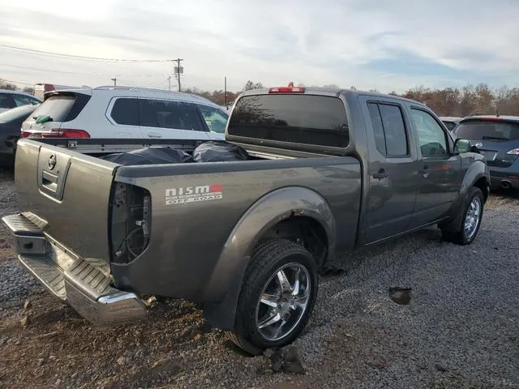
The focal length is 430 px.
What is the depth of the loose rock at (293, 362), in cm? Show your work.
Opposite edges: (289, 346), (299, 374)
Physical size ≈ 20.3 cm
Size in pixels = √((299 − 289)² + (374 − 346)²) = 30 px
Depth = focal length × physical size / size in pixels = 430 × 20.3 / 30 = 291.0 cm
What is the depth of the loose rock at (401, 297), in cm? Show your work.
Opposite edges: (389, 295), (411, 295)
Physical size ≈ 21.7 cm
Size in pixels = 411 − 389 = 22 px
Depth = focal length × physical size / size in pixels = 430 × 21.7 / 22 = 424.1 cm
